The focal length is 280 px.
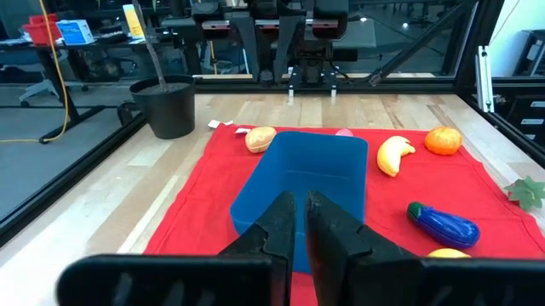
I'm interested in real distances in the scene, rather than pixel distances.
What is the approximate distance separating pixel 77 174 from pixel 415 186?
512 mm

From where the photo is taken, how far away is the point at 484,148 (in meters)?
0.46

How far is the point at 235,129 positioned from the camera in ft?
1.81

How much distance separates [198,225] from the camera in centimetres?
33.8

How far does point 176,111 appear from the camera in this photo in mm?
506

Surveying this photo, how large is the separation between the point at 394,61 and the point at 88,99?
3519 millimetres

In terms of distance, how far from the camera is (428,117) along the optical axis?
0.57 metres

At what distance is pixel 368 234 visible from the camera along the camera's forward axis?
0.07 metres

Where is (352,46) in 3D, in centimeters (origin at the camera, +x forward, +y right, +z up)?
(90.9, 25.8, 36.4)

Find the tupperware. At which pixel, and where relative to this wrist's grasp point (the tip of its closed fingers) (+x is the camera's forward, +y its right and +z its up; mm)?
[307,184], offset (288, 37, -21)

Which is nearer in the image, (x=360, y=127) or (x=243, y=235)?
(x=243, y=235)

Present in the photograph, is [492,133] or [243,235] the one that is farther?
[492,133]

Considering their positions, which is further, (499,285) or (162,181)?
(162,181)

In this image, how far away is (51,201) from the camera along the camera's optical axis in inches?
15.16

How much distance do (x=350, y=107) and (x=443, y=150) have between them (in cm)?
24.1

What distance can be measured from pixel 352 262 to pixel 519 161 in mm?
515

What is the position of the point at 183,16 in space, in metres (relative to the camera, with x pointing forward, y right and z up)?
(1.080, -0.361, 0.551)

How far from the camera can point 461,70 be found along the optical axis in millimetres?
638
